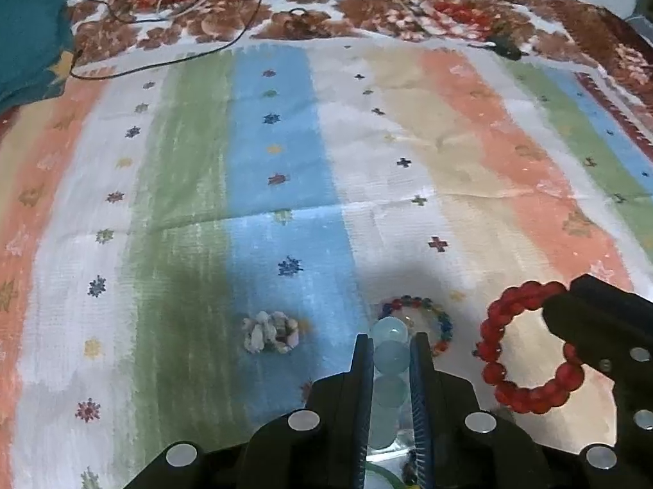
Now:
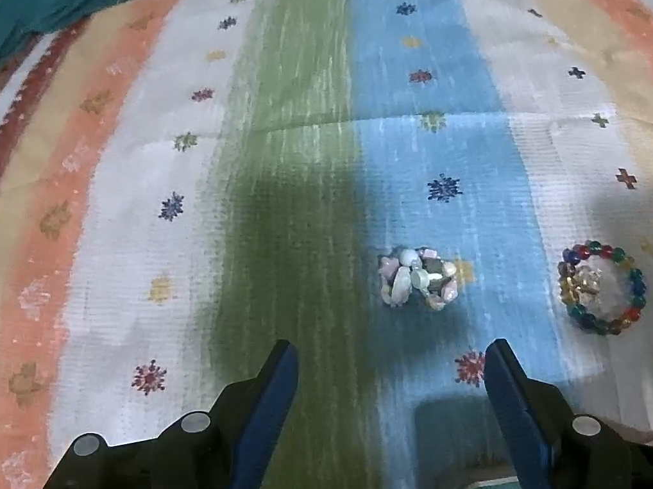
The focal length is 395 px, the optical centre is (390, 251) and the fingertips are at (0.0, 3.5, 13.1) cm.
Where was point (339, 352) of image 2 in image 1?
[218, 389]
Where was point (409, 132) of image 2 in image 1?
[265, 226]
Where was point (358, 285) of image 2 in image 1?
[229, 340]
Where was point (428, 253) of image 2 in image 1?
[276, 314]
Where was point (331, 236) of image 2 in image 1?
[210, 306]
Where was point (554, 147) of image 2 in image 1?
[377, 227]
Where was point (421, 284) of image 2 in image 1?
[271, 335]
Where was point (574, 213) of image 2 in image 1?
[391, 276]
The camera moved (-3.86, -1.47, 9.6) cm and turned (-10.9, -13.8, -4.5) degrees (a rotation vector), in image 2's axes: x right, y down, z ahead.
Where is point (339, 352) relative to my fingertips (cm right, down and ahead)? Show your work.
In image 1: (218, 389)
Lens distortion: too large to triangulate
Depth ≈ 20.4 cm
Right of the camera ≈ -2.7 cm
Down from the camera ≈ 5.4 cm
Offset = (right, down, depth) − fingertips = (-2.7, 5.4, 20.4) − (0.0, 3.5, 13.1) = (-2.7, 1.9, 7.3) cm
Would closing now pinch that exact spot? no
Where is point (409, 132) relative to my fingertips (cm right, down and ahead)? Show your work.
In image 1: (265, 226)
Lens distortion: too large to triangulate
Depth ≈ 27.3 cm
Right of the camera ≈ 1.4 cm
Down from the camera ≈ -8.5 cm
Offset = (right, down, depth) − fingertips = (1.4, -8.5, 27.3) − (0.0, 3.5, 13.1) = (1.4, -12.0, 14.2) cm
Would closing now pinch that exact spot? no
